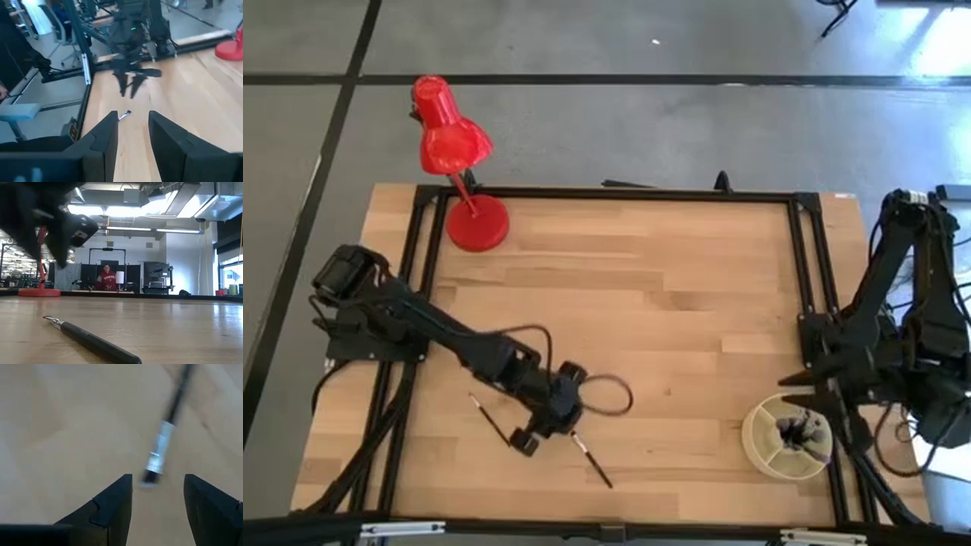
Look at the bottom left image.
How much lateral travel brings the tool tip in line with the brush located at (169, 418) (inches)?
0.6 inches right.
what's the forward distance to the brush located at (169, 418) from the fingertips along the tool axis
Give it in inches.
3.2 inches.
